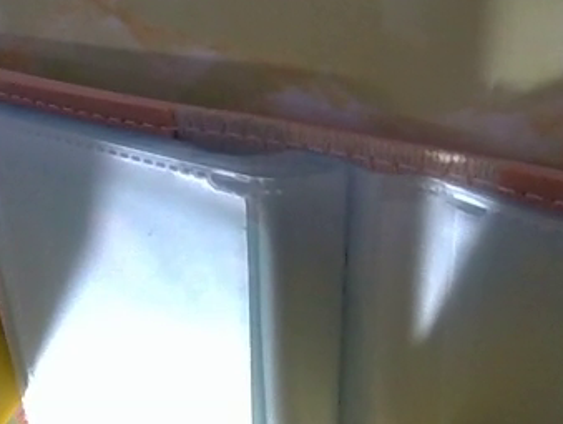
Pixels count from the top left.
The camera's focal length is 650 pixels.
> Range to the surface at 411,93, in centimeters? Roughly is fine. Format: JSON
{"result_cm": 7}
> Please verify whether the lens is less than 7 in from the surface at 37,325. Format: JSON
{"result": true}
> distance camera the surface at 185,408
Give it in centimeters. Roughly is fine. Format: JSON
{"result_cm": 10}
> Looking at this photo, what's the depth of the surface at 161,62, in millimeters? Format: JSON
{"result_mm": 94}
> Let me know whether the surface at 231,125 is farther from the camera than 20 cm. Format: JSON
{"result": false}
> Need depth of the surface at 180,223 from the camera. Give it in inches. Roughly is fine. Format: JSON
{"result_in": 3}
